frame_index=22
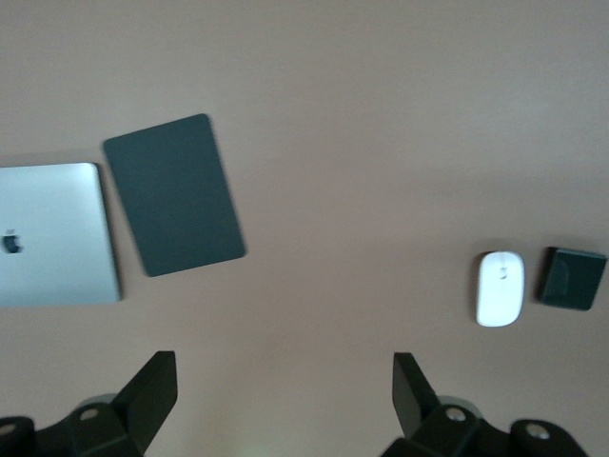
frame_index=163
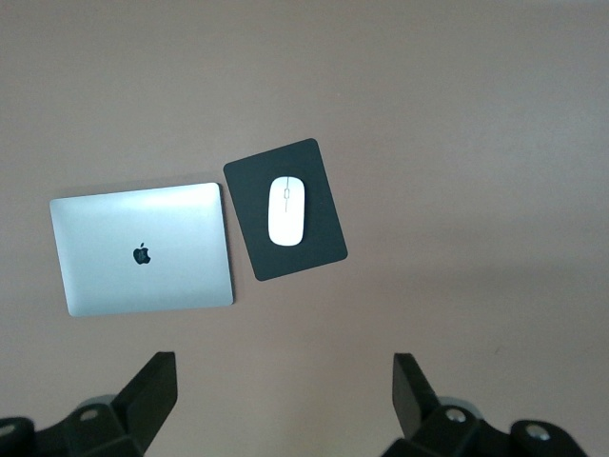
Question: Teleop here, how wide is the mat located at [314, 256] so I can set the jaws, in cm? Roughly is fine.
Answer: About 16 cm across.

